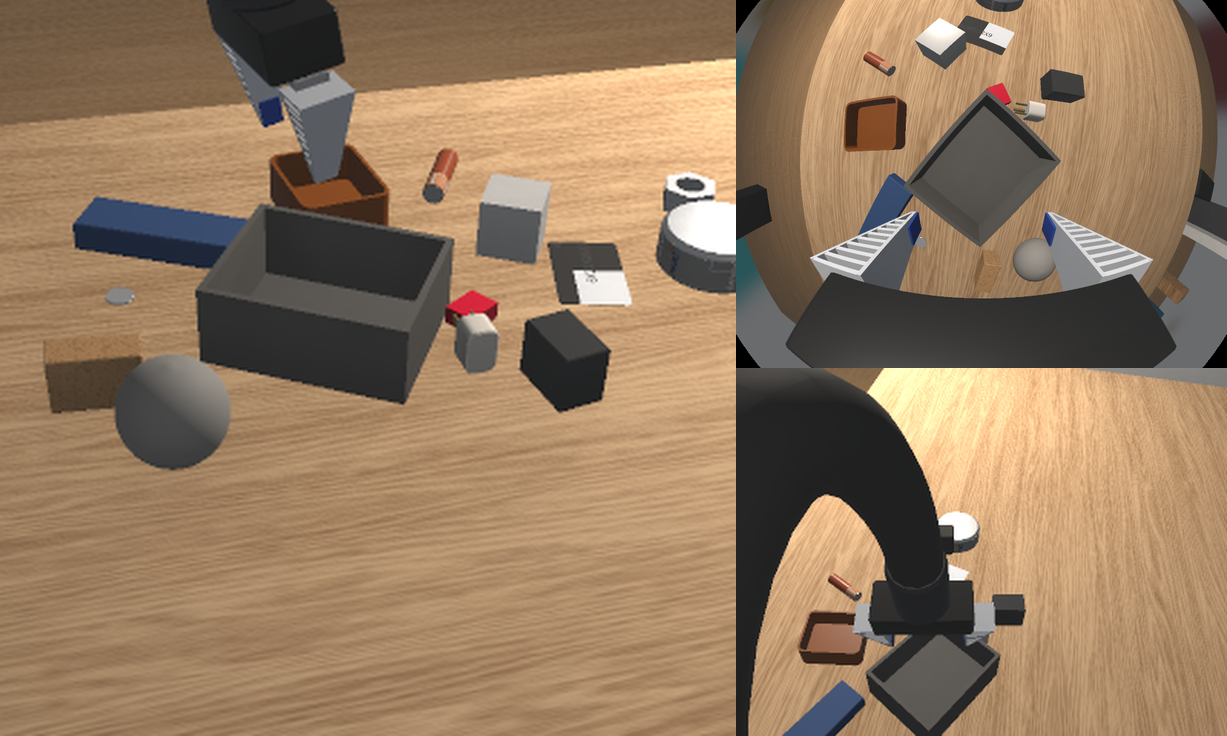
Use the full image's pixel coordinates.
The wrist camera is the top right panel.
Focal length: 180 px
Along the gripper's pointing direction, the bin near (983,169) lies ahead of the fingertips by fourteen centimetres.
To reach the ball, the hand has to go right.
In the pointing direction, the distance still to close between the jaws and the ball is seven centimetres.
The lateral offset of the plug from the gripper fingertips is six centimetres right.
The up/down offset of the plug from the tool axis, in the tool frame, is seven centimetres up.
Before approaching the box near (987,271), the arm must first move one centimetre right and fifteen centimetres down.
